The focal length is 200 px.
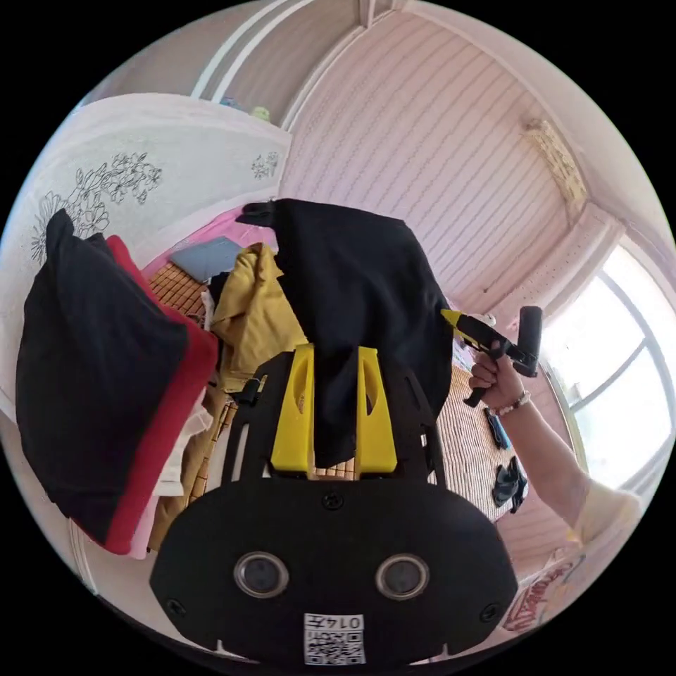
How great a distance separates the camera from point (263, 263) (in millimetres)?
377
